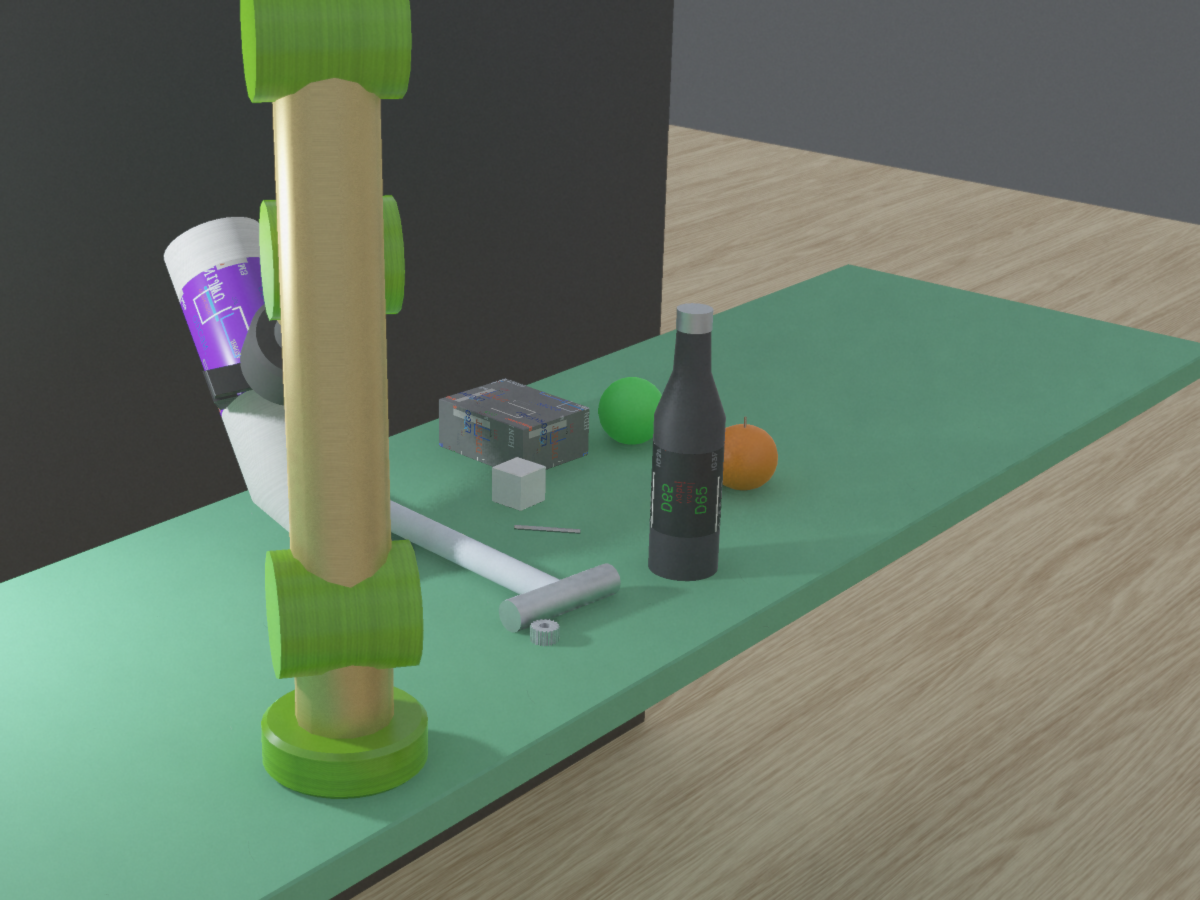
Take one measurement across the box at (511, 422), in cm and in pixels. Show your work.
Actual span ≈ 14.5 cm
Edge pixels: (439, 419), (588, 427)
Span in the image = √((588 - 439)² + (427 - 419)²) = 149 px
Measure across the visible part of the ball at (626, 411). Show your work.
Actual span ≈ 6.5 cm
Edge pixels: (620, 442), (634, 377)
Span in the image = √((634 - 620)² + (442 - 377)²) = 66 px
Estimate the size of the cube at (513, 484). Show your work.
Actual span ≈ 4.7 cm
Edge pixels: (492, 484), (544, 484)
Span in the image = 544 - 492 = 52 px
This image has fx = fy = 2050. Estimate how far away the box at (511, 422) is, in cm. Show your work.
Depth = focal length · actual span / span in the image = 2050 · 14.5 / 149 = 199.5 cm
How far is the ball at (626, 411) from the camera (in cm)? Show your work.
Depth = focal length · actual span / span in the image = 2050 · 6.5 / 66 = 201.9 cm
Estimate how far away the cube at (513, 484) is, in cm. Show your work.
Depth = focal length · actual span / span in the image = 2050 · 4.7 / 52 = 185.3 cm
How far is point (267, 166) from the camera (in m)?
2.233
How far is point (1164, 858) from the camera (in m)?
2.813
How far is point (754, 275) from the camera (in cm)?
544.1
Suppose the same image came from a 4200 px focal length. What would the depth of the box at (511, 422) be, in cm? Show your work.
Depth = focal length · actual span / span in the image = 4200 · 14.5 / 149 = 408.7 cm
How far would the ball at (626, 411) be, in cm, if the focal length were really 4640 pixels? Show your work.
Depth = focal length · actual span / span in the image = 4640 · 6.5 / 66 = 457.0 cm
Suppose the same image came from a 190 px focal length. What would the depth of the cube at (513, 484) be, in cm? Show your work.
Depth = focal length · actual span / span in the image = 190 · 4.7 / 52 = 17.2 cm
